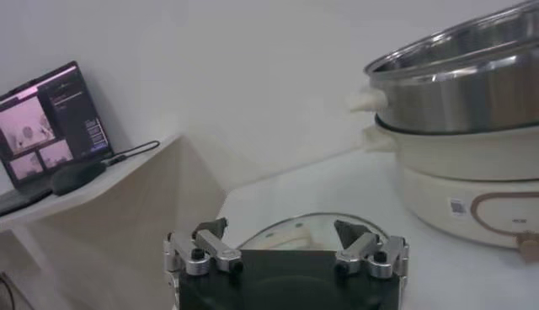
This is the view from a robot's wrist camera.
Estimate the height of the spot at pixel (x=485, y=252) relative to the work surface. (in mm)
0 mm.

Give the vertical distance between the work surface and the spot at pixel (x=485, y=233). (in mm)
31 mm.

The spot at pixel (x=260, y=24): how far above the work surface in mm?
356 mm.

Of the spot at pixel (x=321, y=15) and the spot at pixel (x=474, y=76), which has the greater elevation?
The spot at pixel (x=321, y=15).

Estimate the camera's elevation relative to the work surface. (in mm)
292 mm.

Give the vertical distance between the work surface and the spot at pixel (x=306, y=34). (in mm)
295 mm.

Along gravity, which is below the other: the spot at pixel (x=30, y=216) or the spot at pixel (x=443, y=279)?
The spot at pixel (x=443, y=279).

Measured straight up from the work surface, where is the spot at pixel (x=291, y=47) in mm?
282 mm.

